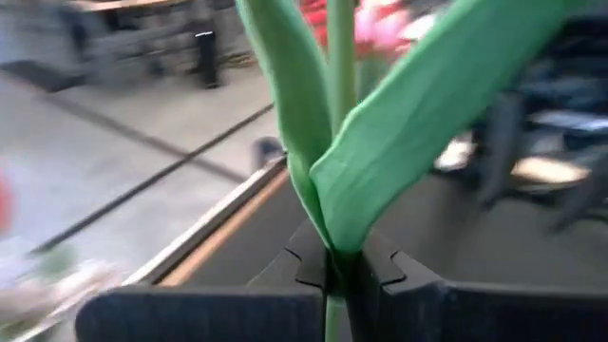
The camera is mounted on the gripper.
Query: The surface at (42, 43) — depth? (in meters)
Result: 3.774
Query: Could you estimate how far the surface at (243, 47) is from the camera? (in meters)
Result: 4.457
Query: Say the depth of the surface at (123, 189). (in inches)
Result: 78.5
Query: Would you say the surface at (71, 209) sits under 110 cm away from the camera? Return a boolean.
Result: false
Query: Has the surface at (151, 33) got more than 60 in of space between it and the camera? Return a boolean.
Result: true
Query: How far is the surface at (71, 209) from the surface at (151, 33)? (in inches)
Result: 83.5
